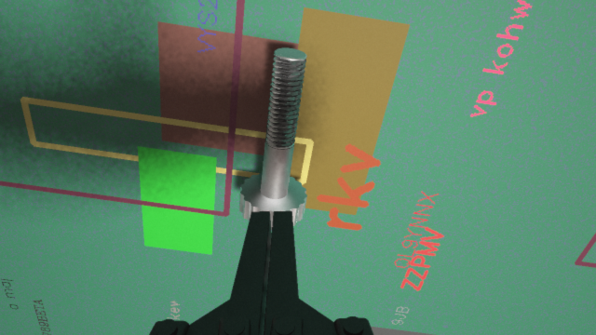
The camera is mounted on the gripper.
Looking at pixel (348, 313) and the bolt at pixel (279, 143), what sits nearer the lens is the bolt at pixel (279, 143).
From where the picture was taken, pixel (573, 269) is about 288 millimetres away.
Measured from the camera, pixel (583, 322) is 317 millimetres away.
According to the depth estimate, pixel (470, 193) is 257 millimetres from the camera.
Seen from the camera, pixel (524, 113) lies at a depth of 228 millimetres.
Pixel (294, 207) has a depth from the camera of 229 millimetres.
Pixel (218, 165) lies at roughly 254 millimetres from the camera.
